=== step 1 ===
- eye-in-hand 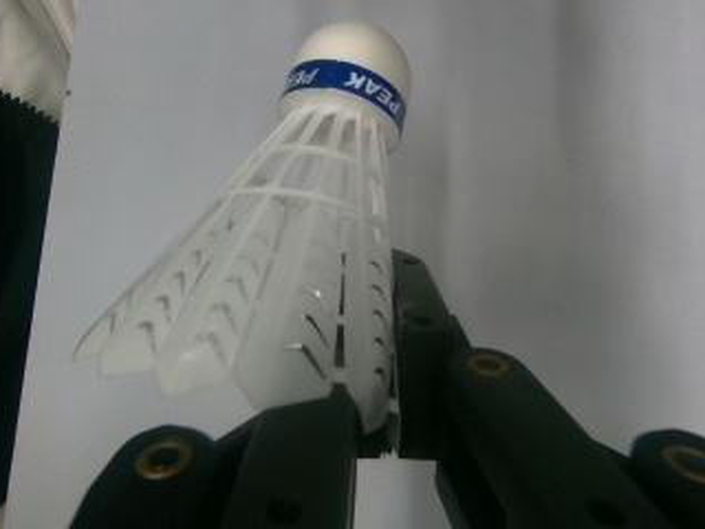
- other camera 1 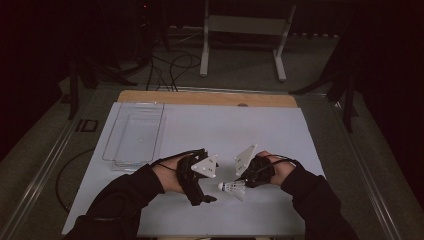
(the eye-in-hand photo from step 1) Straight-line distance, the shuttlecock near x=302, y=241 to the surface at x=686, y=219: sixteen centimetres.
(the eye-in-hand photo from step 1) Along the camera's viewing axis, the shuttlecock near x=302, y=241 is eight centimetres out.
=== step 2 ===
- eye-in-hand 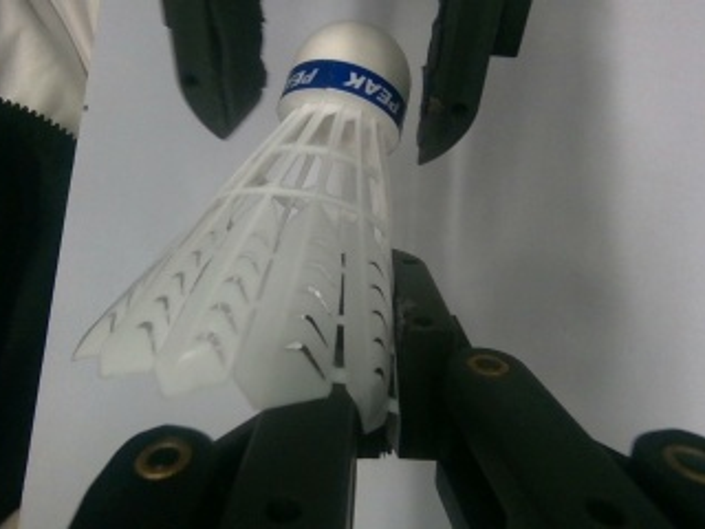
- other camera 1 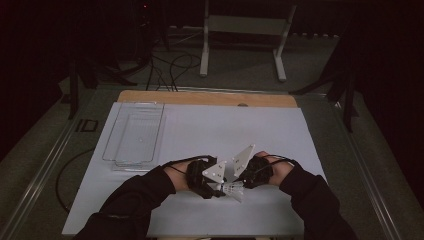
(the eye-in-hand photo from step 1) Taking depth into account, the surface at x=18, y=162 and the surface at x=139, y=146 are seven centimetres apart.
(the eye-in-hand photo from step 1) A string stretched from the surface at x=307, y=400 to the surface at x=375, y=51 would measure seven centimetres.
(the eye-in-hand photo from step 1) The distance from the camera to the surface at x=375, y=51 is ten centimetres.
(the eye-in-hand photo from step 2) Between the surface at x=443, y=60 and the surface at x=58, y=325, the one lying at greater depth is the surface at x=58, y=325.
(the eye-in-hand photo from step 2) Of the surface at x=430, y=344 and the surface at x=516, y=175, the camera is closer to the surface at x=430, y=344.
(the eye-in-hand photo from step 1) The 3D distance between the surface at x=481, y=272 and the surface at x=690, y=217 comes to eight centimetres.
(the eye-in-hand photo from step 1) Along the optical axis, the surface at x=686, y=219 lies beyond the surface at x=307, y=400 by eleven centimetres.
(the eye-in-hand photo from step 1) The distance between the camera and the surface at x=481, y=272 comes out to seventeen centimetres.
